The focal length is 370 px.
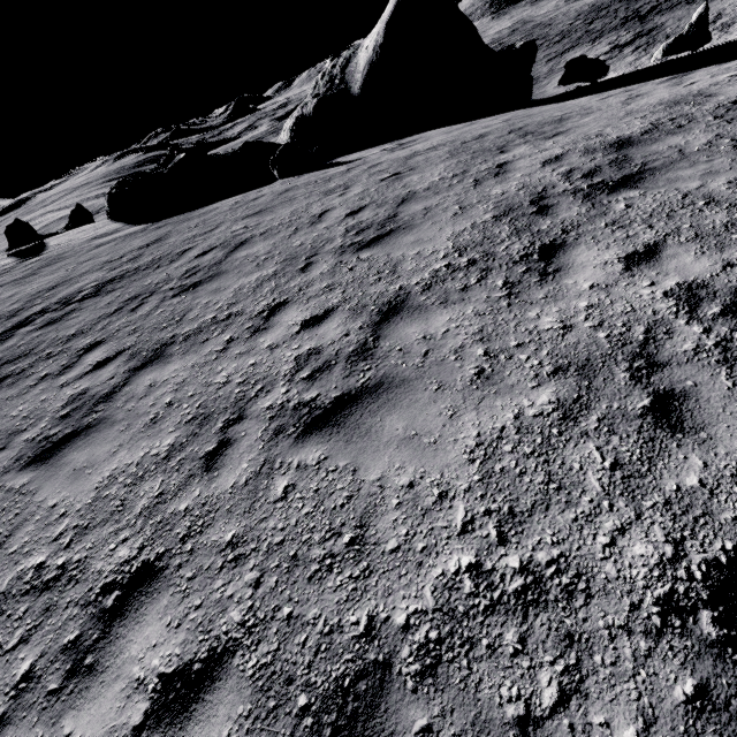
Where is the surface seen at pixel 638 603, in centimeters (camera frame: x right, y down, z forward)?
(150, 130, 204)

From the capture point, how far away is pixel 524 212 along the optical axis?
5.91 metres

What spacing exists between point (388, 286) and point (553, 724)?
475 cm

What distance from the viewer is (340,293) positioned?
577 cm

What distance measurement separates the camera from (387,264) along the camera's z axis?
6.00m

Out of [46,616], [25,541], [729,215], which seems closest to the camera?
[46,616]

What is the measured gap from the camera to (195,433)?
14.2 ft

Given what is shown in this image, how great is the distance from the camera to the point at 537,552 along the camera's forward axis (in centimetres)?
237

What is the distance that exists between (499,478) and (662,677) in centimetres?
129

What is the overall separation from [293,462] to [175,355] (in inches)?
140

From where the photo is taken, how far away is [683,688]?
1.77 m

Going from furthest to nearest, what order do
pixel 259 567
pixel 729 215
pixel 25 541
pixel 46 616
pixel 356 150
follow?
pixel 356 150
pixel 729 215
pixel 25 541
pixel 46 616
pixel 259 567

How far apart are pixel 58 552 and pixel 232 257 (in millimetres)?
6634

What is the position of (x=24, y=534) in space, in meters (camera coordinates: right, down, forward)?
(-3.71, 1.80, 3.98)

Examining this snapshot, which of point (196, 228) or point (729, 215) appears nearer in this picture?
point (729, 215)

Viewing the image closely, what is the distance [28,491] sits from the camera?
178 inches

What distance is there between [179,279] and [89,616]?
285 inches

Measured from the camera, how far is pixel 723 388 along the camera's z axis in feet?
9.11

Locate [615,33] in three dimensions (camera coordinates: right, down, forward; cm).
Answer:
(2771, -3753, 4134)

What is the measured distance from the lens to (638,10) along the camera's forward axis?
43438 millimetres

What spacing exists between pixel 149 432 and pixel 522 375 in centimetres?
442

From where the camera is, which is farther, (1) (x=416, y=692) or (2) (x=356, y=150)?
(2) (x=356, y=150)

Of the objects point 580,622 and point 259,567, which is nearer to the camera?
point 580,622
